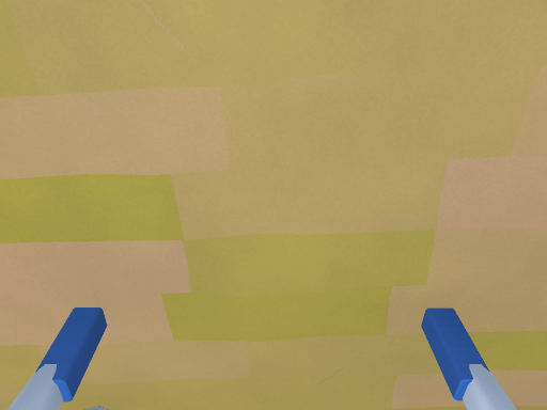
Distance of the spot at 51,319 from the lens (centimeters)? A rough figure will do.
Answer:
~13 centimeters
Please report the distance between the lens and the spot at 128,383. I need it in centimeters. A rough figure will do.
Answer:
~15 centimeters
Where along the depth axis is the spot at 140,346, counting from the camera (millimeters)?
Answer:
~137 millimeters
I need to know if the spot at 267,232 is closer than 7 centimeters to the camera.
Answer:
no
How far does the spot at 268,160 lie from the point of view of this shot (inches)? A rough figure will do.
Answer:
~4 inches
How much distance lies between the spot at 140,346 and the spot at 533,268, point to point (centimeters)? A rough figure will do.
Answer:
~13 centimeters
